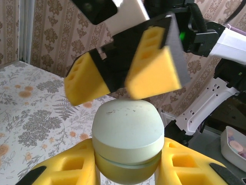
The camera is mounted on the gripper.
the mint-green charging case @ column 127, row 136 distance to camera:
3in
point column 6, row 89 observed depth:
22in
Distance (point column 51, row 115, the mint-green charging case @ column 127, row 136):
21in
